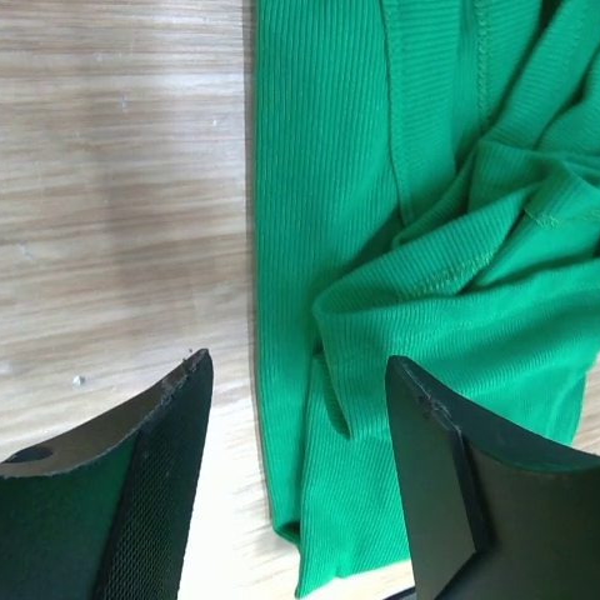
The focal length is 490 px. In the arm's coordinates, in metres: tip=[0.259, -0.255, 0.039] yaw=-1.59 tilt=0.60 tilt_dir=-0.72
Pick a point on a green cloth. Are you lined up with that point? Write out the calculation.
Green cloth: at (455, 206)
Going straight down, the gripper lands at: (274, 328)
Offset right in the picture ≈ 0.061 m
Offset up in the picture ≈ 0.039 m
Picture right, in the arm's axes = (cos(yaw), sin(yaw)) = (cos(-1.59), sin(-1.59)) = (-0.019, -1.000)
Picture up, in the arm's axes = (-sin(yaw), cos(yaw)) = (1.000, -0.019)
Move = offset right * picture right + offset up * picture up = 0.061 * (-0.019, -1.000) + 0.039 * (1.000, -0.019) = (0.038, -0.062) m
Target = tip + move = (0.259, -0.255) + (0.038, -0.062) = (0.297, -0.317) m
Length of the move = sqrt(0.038^2 + (-0.062)^2) = 0.073 m
Lined up (within 0.02 m)? 0.073 >= 0.02, so no
